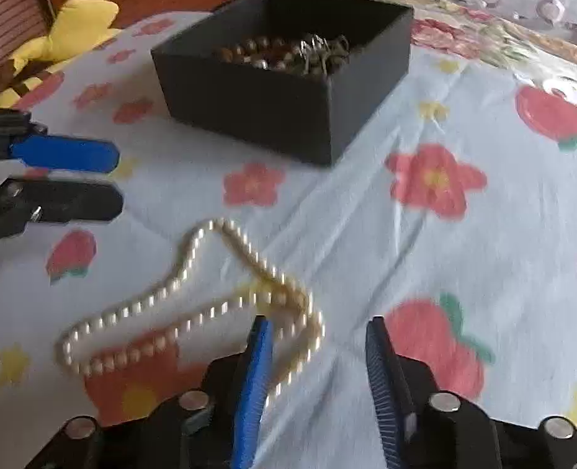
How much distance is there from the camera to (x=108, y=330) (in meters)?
0.158

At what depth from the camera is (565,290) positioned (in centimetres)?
14.2

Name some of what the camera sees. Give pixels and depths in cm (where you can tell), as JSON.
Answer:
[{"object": "black open box", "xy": [287, 71]}, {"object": "yellow plush toy", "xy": [73, 27], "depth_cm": 55.3}, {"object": "round floral cloth", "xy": [507, 219], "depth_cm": 17.0}, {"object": "long pearl necklace", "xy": [191, 306]}]

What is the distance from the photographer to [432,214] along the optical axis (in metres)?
0.178

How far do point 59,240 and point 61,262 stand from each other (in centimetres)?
1.8

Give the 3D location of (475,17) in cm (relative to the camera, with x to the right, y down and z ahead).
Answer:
(59.1, -70.8, 98.3)

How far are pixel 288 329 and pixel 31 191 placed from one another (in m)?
0.118

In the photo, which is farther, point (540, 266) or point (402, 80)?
point (402, 80)

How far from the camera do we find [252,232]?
183 millimetres

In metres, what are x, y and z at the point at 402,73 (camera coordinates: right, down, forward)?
(0.079, -0.114, 0.243)

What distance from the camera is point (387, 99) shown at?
24.2 centimetres

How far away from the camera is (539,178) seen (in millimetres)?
185

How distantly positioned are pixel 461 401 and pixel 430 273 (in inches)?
3.56

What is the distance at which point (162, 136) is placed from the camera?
0.797ft

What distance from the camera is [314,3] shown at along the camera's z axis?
0.251 metres

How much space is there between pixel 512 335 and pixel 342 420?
0.256ft

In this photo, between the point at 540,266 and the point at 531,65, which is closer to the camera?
the point at 540,266
